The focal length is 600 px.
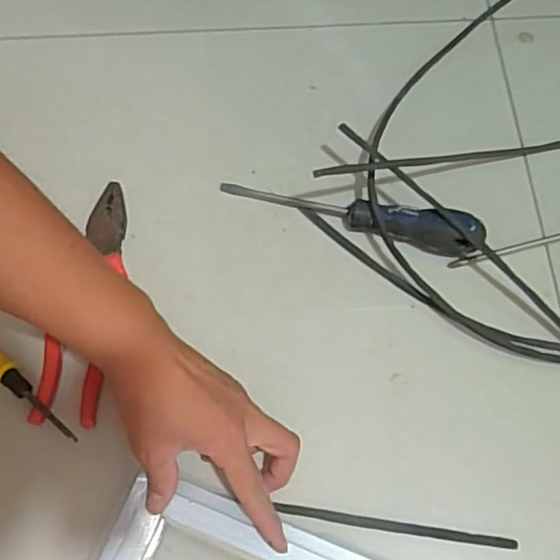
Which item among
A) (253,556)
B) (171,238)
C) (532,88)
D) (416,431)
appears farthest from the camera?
(532,88)

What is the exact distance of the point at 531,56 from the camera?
0.564 m

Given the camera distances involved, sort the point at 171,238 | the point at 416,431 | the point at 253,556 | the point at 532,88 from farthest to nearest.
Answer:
the point at 532,88, the point at 171,238, the point at 416,431, the point at 253,556

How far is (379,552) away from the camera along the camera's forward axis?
390 mm

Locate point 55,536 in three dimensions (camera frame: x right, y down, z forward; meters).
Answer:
(-0.151, 0.173, 0.401)

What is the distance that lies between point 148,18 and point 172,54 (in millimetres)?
49

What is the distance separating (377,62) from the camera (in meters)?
0.558

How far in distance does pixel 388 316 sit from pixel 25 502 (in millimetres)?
291

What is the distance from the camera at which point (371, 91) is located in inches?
21.35

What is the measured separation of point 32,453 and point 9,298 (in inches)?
6.46

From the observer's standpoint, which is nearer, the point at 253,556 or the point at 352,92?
the point at 253,556

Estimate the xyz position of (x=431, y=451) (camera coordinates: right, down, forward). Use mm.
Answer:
(106, 120, 422)

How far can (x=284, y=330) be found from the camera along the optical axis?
1.495ft

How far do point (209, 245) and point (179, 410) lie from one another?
0.174 meters

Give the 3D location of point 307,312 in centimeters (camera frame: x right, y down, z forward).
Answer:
(2.1, 2.5, 46.1)

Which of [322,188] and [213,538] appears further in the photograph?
[322,188]

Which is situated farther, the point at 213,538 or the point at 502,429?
the point at 502,429

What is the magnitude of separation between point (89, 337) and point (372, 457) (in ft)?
0.695

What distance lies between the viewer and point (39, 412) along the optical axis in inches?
16.38

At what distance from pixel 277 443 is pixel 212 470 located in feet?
0.198

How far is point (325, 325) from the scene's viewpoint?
1.498ft

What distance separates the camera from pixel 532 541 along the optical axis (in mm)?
398

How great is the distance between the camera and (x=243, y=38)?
57.7cm
